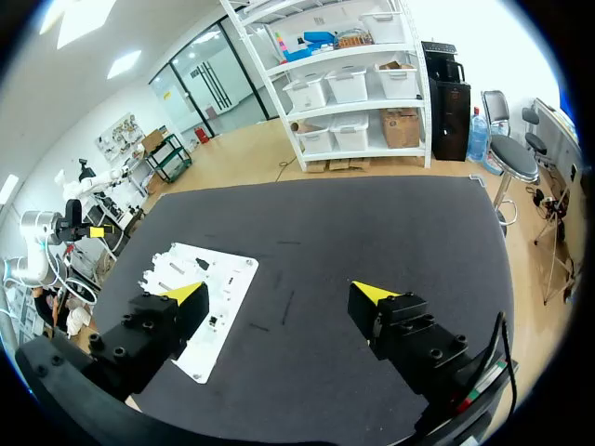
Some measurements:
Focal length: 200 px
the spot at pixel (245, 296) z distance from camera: 12.5in.
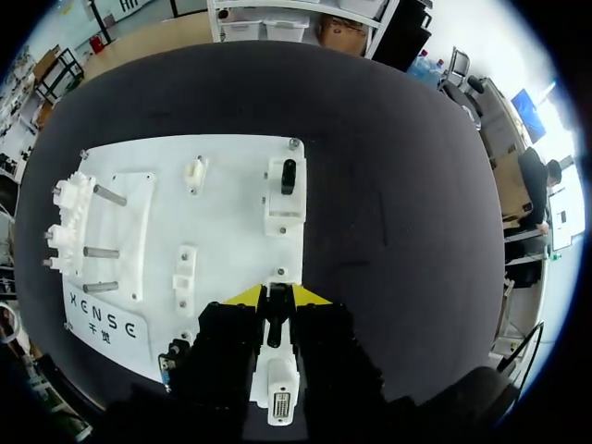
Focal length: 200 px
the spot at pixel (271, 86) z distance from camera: 7.9in.
